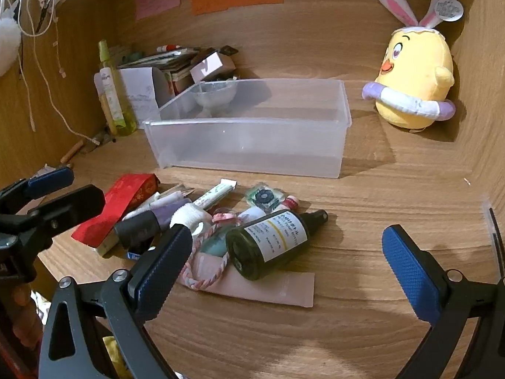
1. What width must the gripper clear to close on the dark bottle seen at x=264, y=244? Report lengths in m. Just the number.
0.038
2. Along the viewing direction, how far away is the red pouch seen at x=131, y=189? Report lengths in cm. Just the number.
22.0
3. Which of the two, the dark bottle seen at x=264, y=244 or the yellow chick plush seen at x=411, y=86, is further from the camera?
yellow chick plush
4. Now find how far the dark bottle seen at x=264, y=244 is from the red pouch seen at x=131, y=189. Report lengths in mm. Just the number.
183
